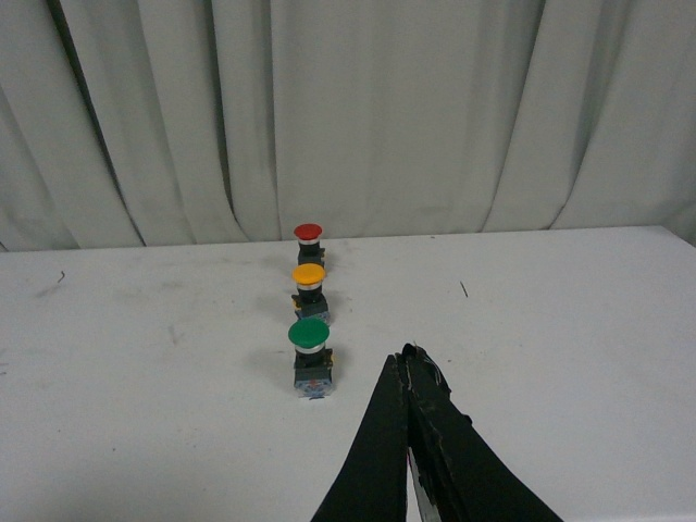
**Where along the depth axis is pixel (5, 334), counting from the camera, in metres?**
0.530 metres

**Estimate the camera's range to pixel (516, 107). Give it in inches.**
23.5 inches

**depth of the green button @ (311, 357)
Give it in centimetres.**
40.1 centimetres

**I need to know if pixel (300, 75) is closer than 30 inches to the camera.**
yes

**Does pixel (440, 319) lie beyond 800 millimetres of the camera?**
no

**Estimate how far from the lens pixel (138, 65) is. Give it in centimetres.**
54.8 centimetres

